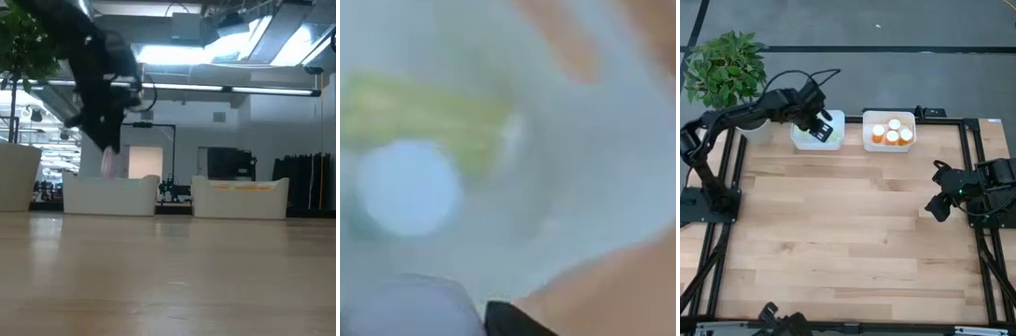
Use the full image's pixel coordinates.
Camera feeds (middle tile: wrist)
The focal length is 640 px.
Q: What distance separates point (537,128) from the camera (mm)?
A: 263mm
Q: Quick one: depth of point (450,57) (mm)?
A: 255mm
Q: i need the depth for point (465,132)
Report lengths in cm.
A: 25.2cm
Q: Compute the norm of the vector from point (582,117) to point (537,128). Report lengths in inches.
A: 0.8in
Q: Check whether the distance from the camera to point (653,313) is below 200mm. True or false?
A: False
